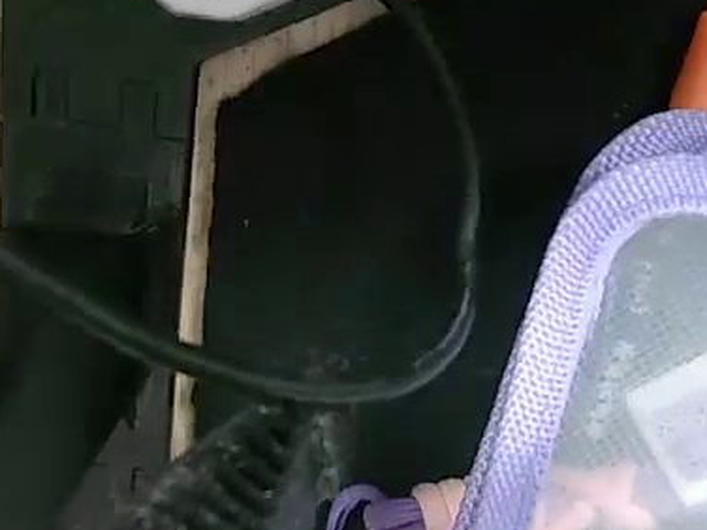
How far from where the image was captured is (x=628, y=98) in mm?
173

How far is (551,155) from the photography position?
0.577 ft

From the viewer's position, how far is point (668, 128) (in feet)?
0.467

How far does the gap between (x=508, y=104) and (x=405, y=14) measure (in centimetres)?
2.8

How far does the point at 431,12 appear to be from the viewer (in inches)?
6.69

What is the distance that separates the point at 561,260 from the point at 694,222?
2.37 inches

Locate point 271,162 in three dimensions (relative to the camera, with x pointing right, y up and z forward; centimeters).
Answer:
(-1.7, 2.1, 17.7)

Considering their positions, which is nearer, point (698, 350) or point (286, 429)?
point (286, 429)

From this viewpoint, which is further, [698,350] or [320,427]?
[698,350]

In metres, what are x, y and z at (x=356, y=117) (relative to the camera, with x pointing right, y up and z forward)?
(0.001, 0.030, 0.175)

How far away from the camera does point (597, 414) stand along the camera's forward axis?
186mm

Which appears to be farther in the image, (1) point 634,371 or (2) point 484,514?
(1) point 634,371

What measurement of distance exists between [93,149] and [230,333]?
0.155ft

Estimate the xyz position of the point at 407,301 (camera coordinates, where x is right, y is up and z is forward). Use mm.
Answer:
(12, -8, 183)

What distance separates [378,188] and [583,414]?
0.068 m

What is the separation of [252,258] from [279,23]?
0.048 metres

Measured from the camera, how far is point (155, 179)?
0.178 m

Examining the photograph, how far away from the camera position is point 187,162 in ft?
0.583

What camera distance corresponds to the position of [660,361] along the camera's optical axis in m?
0.184

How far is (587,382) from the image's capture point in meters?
0.184

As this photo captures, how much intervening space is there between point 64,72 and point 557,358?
0.112 meters
